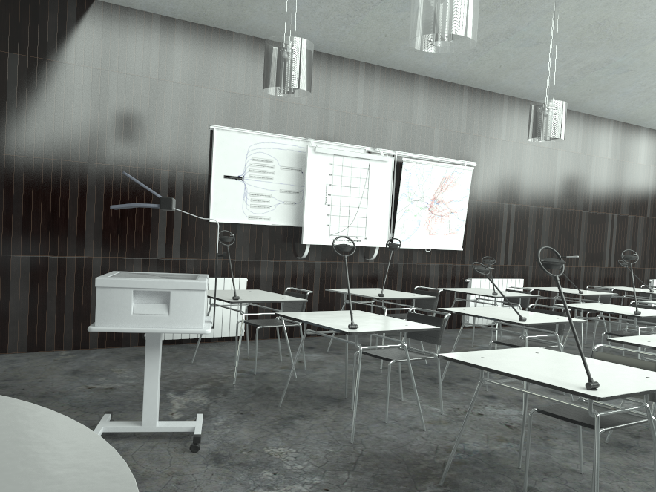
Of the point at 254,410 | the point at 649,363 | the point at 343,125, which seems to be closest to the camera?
the point at 649,363

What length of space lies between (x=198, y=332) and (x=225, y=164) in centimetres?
370

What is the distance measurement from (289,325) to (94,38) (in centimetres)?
324

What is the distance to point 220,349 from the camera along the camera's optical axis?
6.55m

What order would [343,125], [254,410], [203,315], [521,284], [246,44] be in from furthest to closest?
[521,284] > [343,125] > [246,44] > [254,410] > [203,315]

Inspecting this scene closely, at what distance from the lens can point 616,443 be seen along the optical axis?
13.1 feet

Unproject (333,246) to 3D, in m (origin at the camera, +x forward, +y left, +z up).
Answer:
(4.02, -0.03, 0.00)

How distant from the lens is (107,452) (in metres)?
1.33

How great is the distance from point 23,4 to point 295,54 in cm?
276

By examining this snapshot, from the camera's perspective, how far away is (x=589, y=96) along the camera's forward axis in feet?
31.2

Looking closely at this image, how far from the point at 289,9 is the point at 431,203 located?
118 inches

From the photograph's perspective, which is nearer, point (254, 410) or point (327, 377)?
point (254, 410)

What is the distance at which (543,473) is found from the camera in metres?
3.42

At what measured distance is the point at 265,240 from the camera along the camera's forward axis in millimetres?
7205

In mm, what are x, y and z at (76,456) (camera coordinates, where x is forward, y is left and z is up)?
(1303, 498, -416)

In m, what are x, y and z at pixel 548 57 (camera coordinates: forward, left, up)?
(8.23, -2.75, 2.36)

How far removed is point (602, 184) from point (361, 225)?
4938 mm

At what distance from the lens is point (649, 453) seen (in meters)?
3.84

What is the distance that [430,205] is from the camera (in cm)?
833

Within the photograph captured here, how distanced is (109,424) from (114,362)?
7.09 feet

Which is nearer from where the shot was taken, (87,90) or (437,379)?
(437,379)

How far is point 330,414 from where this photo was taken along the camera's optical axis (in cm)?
438

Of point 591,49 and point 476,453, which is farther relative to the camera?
point 591,49
